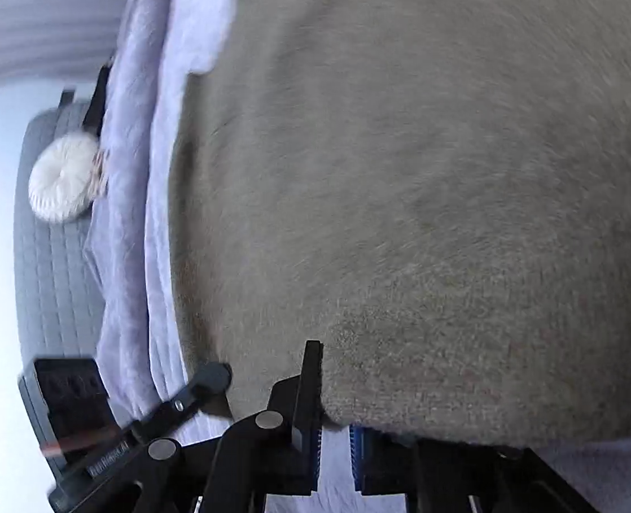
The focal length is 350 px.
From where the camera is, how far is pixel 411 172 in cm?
9.9

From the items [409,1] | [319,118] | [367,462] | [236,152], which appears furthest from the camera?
[236,152]

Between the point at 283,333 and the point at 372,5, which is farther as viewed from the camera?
the point at 283,333

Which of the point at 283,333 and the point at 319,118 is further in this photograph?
the point at 283,333

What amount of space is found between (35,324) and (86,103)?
3.383 ft

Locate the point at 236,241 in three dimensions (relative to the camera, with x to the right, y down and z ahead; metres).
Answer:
(-0.048, -0.009, 0.205)

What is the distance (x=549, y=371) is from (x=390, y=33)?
4.43 inches

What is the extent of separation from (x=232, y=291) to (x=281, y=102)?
11.7 cm

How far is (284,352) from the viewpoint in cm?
16.8

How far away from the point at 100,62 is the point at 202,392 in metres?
2.125

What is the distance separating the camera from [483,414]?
0.061 m

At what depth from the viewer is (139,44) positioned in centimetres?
45.9

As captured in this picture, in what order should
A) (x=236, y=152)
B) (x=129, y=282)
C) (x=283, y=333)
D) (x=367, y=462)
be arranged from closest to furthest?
(x=367, y=462)
(x=283, y=333)
(x=236, y=152)
(x=129, y=282)

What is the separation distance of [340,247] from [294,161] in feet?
0.162

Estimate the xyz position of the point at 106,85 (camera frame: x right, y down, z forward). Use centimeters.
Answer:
(-89.2, -72.4, 113.4)

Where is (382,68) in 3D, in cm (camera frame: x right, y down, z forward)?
(2.3, -6.5, 10.5)

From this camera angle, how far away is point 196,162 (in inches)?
10.27

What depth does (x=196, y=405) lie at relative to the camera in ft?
0.724

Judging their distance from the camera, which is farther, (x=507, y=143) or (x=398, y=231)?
(x=398, y=231)

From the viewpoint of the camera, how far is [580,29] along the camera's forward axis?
1.95 inches

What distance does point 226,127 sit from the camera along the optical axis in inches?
8.45

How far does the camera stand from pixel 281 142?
15.9cm

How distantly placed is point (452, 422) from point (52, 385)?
0.285 m
